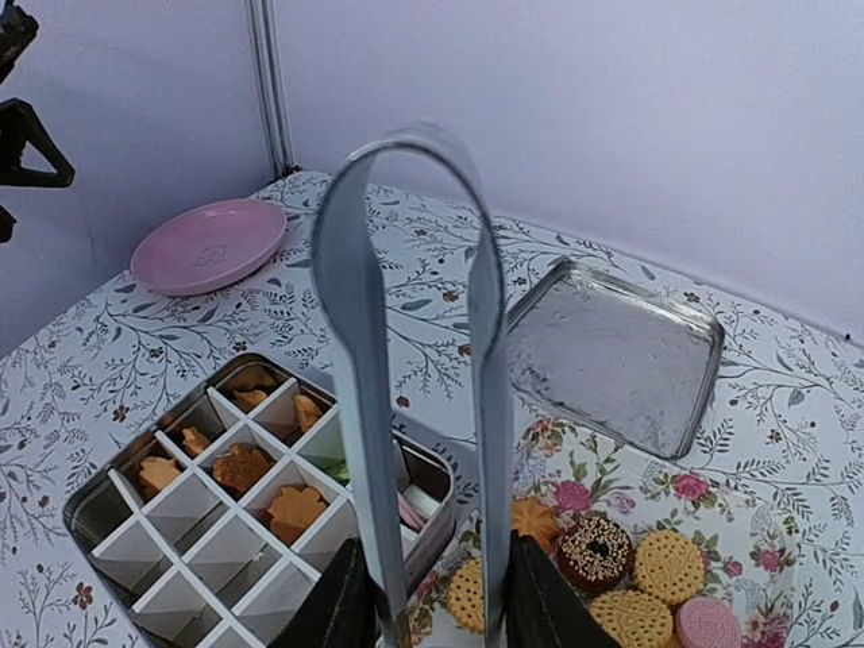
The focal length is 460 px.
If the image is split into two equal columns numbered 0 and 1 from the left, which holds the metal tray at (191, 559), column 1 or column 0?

column 0

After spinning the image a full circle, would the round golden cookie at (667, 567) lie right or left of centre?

right

